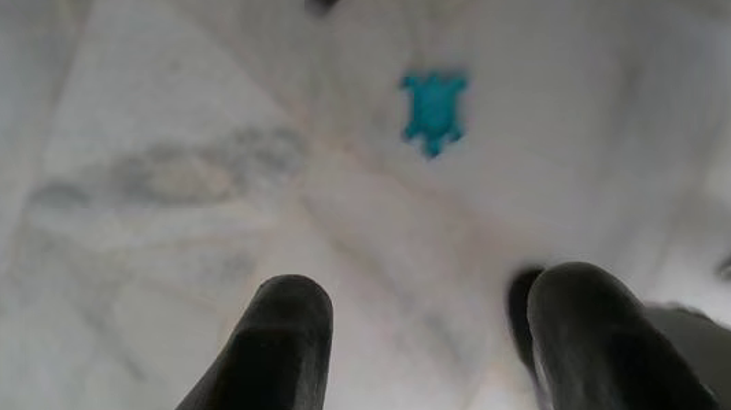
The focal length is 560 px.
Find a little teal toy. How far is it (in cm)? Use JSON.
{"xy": [435, 110], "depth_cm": 59.6}
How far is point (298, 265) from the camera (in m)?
0.662
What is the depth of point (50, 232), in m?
0.718
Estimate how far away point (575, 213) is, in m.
0.608
